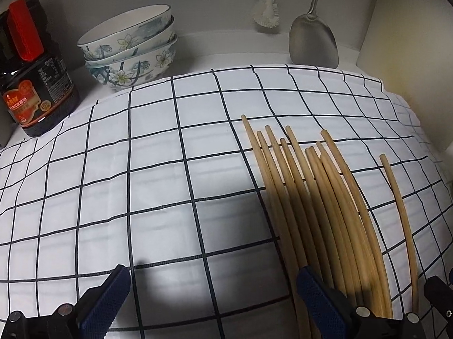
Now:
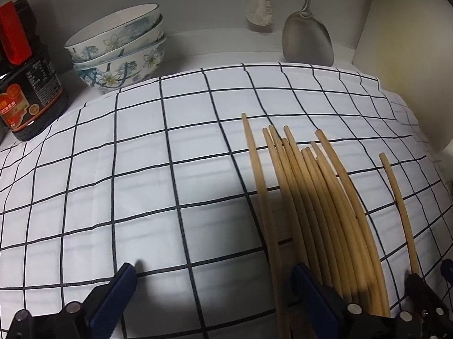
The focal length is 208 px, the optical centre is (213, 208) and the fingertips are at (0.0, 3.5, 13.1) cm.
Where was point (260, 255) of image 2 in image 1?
[270, 246]
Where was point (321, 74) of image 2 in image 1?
[326, 76]
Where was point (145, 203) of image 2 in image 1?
[161, 196]
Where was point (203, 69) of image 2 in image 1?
[213, 70]
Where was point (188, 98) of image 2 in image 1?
[200, 98]
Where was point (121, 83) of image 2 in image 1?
[134, 82]
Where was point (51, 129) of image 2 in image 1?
[63, 125]
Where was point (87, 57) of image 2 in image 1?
[100, 56]
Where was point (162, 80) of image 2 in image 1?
[174, 80]
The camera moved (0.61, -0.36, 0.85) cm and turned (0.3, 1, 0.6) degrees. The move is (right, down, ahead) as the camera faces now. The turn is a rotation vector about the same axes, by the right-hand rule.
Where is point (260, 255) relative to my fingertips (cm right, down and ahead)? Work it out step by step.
In image 1: (270, 246)
Lens distortion: small
With the camera's turn undone = (270, 246) rotated by (-0.3, -1, -0.6) degrees = (267, 246)
Parallax in y = 246 - 255 = -9 px, too small to triangulate
Depth by eye ~ 12.2 cm
Right of the camera = (x - centre x) * depth / focal length = (260 - 213) * 12.2 / 208 = 2.8 cm
Down from the camera = (y - centre y) * depth / focal length = (255 - 208) * 12.2 / 208 = 2.8 cm
Offset = (right, down, depth) - fingertips = (2.8, 2.8, 12.2) - (0.0, 3.5, 13.1) = (2.8, -0.7, -0.9) cm
Between the fingers? maybe
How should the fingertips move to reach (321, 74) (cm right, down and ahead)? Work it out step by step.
In image 1: (326, 76)
Lens distortion: too large to triangulate
Depth by eye ~ 20.3 cm
Right of the camera ~ 14.2 cm
Down from the camera ~ -17.6 cm
Offset = (right, down, depth) - fingertips = (14.2, -17.6, 20.3) - (0.0, 3.5, 13.1) = (14.2, -21.1, 7.2) cm
Between the fingers? no
